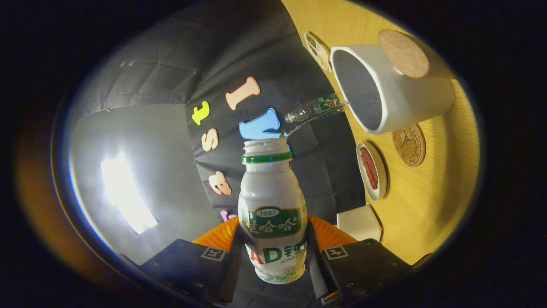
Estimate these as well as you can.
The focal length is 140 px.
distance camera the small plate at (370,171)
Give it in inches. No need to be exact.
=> Roughly 12 inches.
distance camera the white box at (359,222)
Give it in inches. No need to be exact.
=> Roughly 13 inches.
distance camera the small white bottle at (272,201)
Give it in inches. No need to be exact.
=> Roughly 4 inches.
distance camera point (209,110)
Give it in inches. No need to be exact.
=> Roughly 39 inches.
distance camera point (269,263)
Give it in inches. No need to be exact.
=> Roughly 4 inches.
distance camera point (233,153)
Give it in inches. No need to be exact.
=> Roughly 38 inches.
